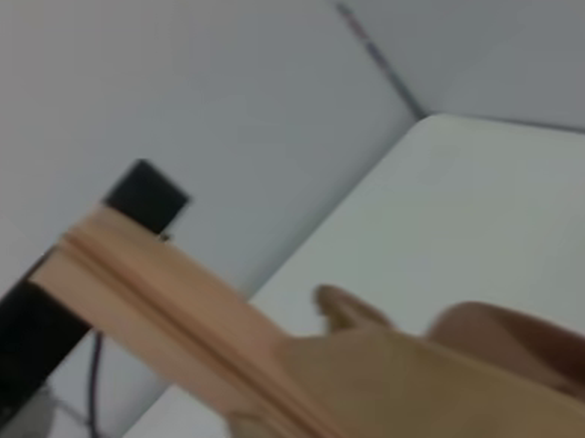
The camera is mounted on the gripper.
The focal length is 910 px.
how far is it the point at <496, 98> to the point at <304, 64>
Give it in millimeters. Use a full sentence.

Between the point at <496, 98> and the point at <304, 64>, the distance is 180 mm.

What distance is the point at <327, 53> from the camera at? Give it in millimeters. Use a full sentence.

From the viewpoint of this photo, the point at <327, 53> is 817 mm away.

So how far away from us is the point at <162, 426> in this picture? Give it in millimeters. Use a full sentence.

The point at <162, 426> lies at roughly 753 mm from the camera.

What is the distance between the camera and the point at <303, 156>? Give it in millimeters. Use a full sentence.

The z-distance from the camera to the point at <303, 156> is 825 mm.

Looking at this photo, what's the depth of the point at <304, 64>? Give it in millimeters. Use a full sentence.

The estimated depth of the point at <304, 64> from the camera is 810 mm.

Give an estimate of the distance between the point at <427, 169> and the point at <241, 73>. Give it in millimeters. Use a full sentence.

From the point at <427, 169> to the point at <241, 73> it is 179 mm.

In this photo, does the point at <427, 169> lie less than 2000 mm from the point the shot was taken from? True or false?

true

